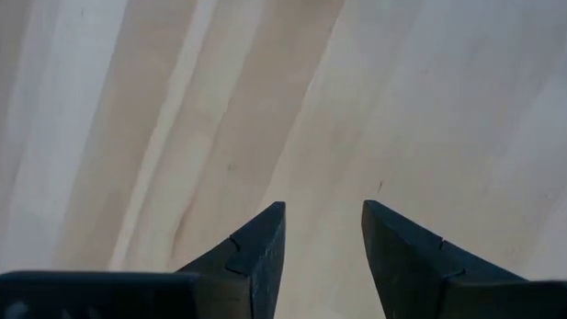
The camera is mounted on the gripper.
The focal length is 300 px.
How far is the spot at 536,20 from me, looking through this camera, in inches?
7.3 in
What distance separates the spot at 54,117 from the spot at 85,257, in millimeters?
111 mm
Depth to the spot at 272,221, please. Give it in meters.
0.087 m
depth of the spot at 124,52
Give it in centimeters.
21.4 cm
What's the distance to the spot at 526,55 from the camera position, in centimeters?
18.8 cm
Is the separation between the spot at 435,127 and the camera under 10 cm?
No
